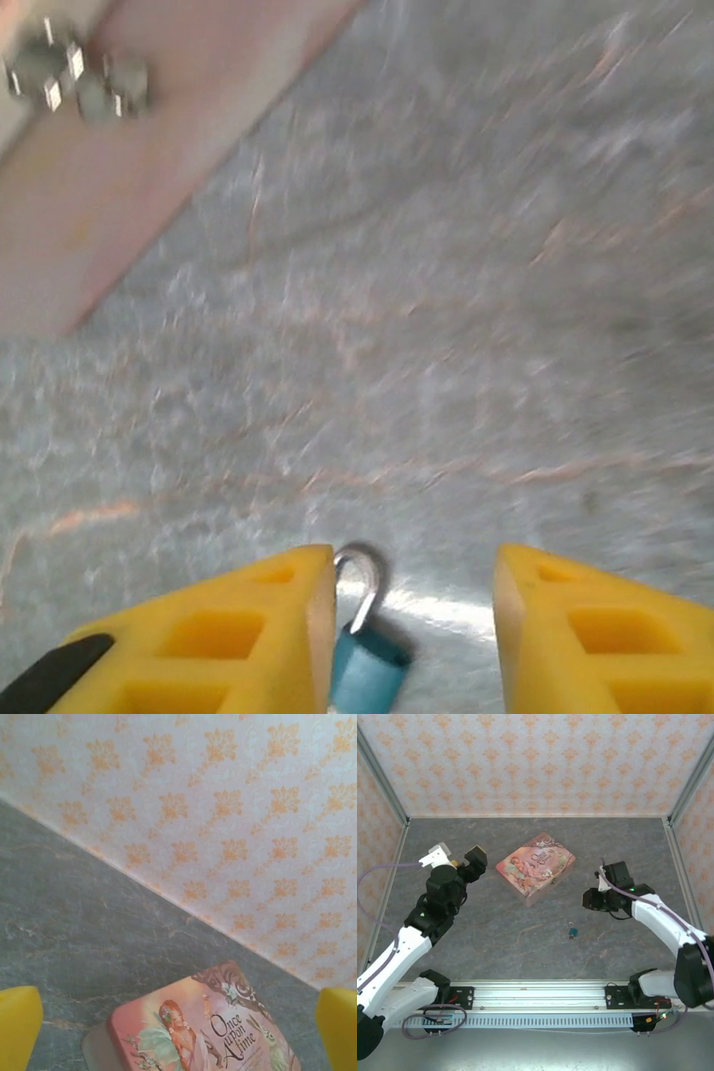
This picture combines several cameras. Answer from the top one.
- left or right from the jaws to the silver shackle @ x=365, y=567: Left.
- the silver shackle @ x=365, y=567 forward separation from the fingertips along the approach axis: 7 cm.
